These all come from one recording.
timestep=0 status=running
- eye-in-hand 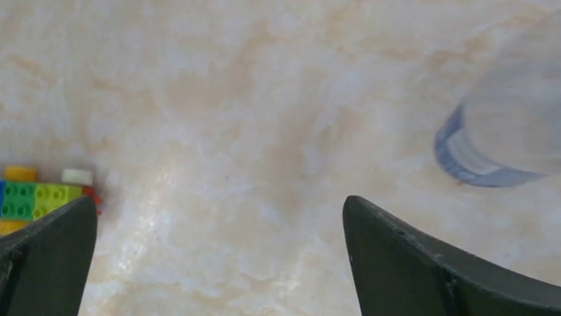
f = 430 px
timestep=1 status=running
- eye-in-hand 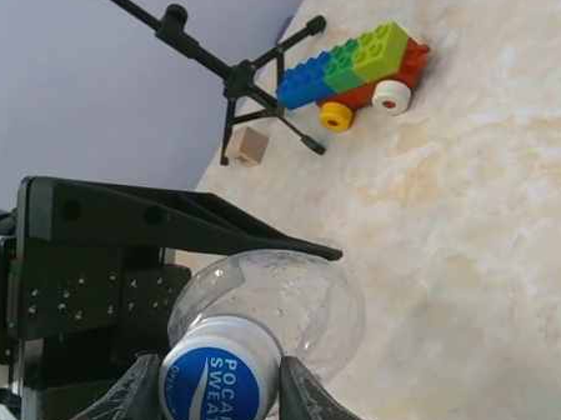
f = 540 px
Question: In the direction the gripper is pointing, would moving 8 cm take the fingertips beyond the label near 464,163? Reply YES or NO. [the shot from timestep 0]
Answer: YES

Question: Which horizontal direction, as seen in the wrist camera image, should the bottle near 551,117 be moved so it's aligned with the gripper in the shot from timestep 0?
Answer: left

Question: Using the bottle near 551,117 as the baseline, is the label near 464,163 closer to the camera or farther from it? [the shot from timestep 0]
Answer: farther

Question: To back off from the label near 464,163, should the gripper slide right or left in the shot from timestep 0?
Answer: left

